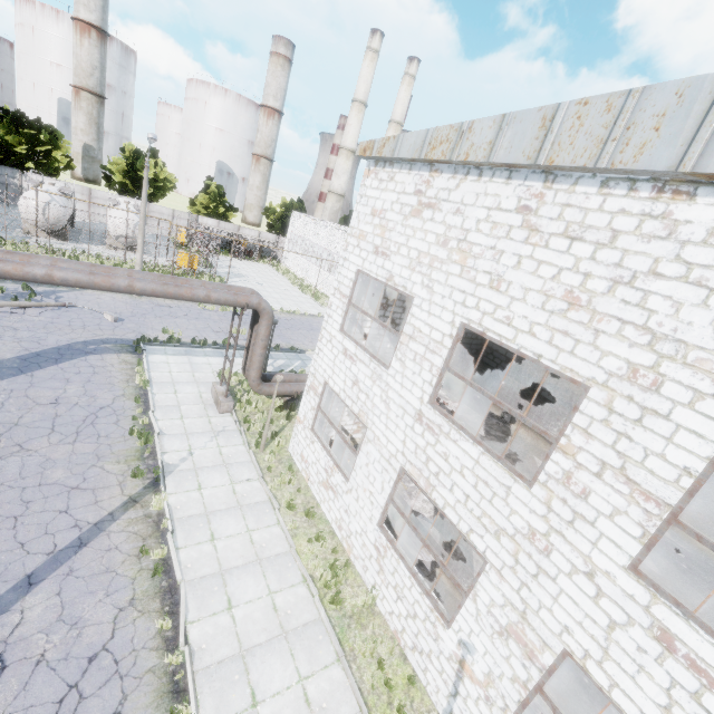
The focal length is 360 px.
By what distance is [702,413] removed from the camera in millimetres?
4641

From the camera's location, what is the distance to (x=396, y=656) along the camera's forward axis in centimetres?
869

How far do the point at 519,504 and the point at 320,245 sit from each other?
138ft

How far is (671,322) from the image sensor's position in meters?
4.93

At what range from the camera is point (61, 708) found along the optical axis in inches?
248

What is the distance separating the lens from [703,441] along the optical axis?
4.62 m

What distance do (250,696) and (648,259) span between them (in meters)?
10.6

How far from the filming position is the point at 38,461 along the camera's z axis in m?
10.7

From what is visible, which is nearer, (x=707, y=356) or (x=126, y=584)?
(x=707, y=356)

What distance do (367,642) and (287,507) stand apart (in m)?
4.49

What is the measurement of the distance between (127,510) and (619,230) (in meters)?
13.1

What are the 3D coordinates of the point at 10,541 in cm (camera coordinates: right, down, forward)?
(-826, 440, 852)

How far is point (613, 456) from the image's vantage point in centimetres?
543

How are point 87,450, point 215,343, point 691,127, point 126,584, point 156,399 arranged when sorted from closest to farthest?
point 691,127 → point 126,584 → point 87,450 → point 156,399 → point 215,343

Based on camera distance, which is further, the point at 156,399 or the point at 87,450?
the point at 156,399

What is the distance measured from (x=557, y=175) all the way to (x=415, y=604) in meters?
9.65

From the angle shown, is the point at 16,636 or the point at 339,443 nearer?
the point at 16,636

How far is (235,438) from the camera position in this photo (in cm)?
1432

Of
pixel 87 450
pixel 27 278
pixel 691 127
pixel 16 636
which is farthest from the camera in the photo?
pixel 87 450

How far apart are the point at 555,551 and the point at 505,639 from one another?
2179 mm

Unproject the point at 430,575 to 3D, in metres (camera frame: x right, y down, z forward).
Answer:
(2.18, 6.50, 10.63)

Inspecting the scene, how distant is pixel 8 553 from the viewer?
27.1 ft

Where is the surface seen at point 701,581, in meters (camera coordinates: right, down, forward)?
(6.92, 4.52, 7.18)
